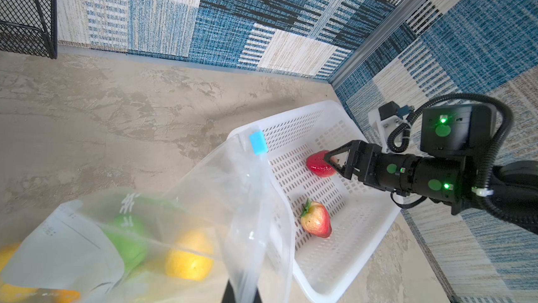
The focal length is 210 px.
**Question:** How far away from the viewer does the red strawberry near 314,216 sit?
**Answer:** roughly 0.404 m

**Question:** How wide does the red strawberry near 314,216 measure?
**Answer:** roughly 0.057 m

